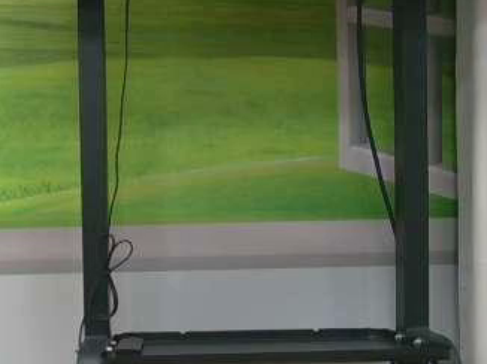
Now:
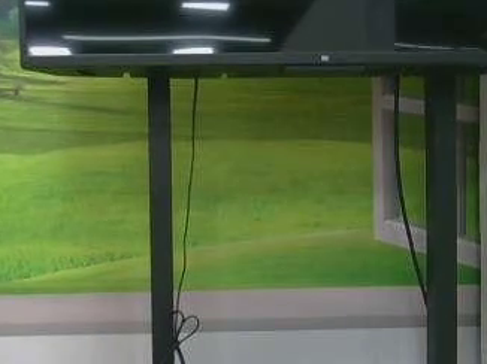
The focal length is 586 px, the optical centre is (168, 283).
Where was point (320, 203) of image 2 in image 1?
[278, 127]
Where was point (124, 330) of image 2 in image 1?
[61, 269]
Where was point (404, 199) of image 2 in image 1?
[370, 122]
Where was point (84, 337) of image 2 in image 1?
[18, 278]
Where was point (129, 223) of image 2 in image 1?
[66, 150]
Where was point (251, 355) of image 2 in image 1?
[203, 297]
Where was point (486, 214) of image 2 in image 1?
[462, 133]
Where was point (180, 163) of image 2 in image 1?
[122, 83]
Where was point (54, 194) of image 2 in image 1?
out of view
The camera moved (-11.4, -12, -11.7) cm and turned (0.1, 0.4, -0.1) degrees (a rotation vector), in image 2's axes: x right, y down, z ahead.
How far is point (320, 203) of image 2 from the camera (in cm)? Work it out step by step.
Same point in image 1: (278, 127)
Lens distortion: small
Corrected for the turn = (278, 127) rotated by (-0.1, -0.4, 0.1) degrees = (274, 128)
Parallax in y = 128 - 203 = -75 px
Pixels from centre = 128 - 283 = -155 px
Depth = (focal length * move down - pixels from centre * move ahead) / parallax = (586 * (-12) - (-155) * (-11.7)) / (-75) = (-7032 - 1813.5) / (-75) = -8845.5 / (-75) = 117.9 cm
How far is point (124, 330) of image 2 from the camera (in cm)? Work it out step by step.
Same point in image 1: (61, 269)
Lens distortion: small
Corrected for the turn = (61, 269) rotated by (-0.1, -0.4, 0.1) degrees = (57, 270)
Parallax in x = 57 - 124 = -67 px
Pixels from centre = 57 - 168 = -111 px
Depth = (focal length * move right - pixels from centre * move ahead) / parallax = (586 * (-11.4) - (-111) * (-11.7)) / (-67) = (-6680.4 - 1298.7) / (-67) = -7979.1 / (-67) = 119.1 cm
